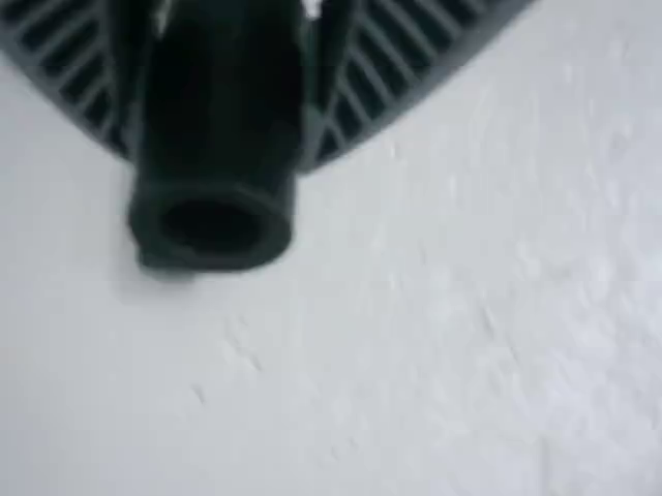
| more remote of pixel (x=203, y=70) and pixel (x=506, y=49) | Pixel (x=506, y=49). |
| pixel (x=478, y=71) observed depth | 25.3 cm. |
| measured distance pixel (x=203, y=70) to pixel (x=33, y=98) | 21.9 cm. |
